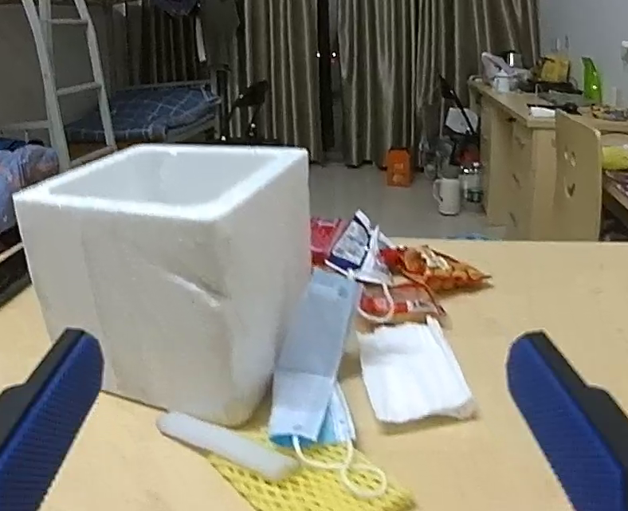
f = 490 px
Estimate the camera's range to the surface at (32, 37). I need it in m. Maybe 2.620 m.
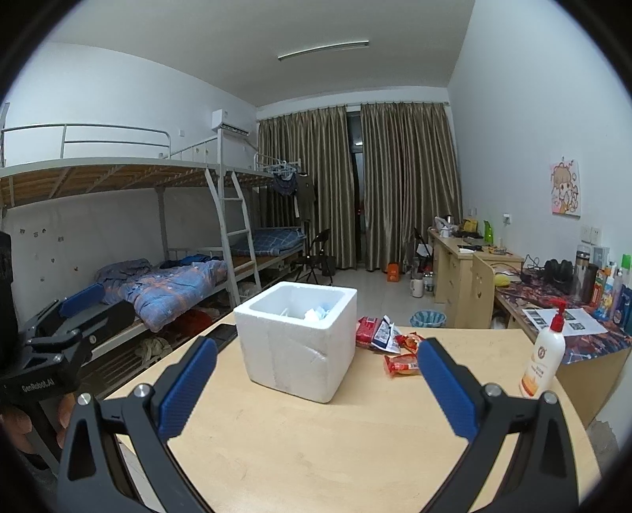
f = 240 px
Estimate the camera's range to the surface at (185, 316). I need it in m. Maybe 1.775 m.
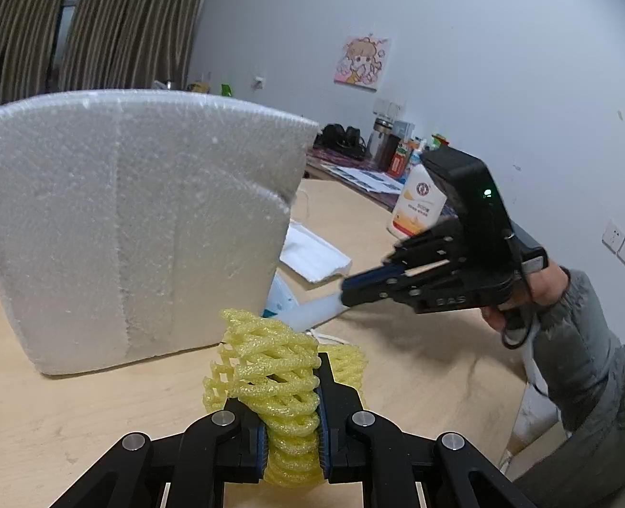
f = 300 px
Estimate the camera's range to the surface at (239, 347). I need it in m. Maybe 0.089 m.
